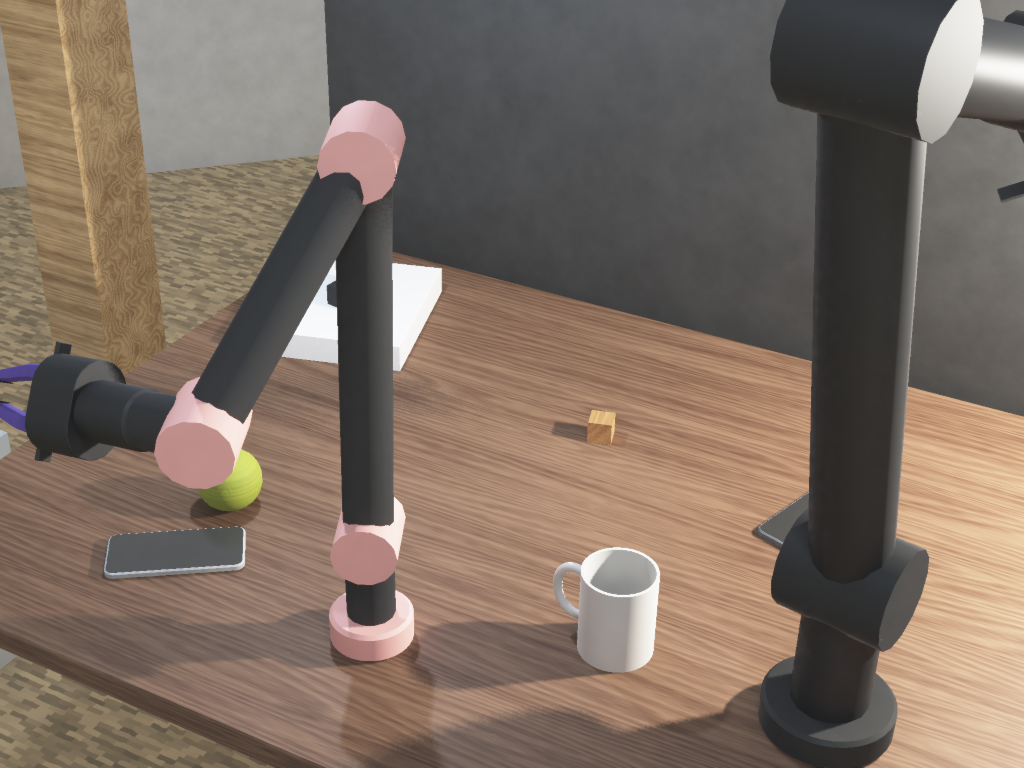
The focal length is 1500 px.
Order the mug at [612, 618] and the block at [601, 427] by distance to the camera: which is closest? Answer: the mug
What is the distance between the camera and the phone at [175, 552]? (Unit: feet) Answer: 5.5ft
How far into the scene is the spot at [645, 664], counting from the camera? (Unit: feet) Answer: 5.1ft
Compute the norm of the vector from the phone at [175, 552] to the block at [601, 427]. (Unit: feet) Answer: 1.8ft
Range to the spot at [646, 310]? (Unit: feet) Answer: 7.2ft
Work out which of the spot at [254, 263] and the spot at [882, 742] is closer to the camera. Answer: the spot at [882, 742]
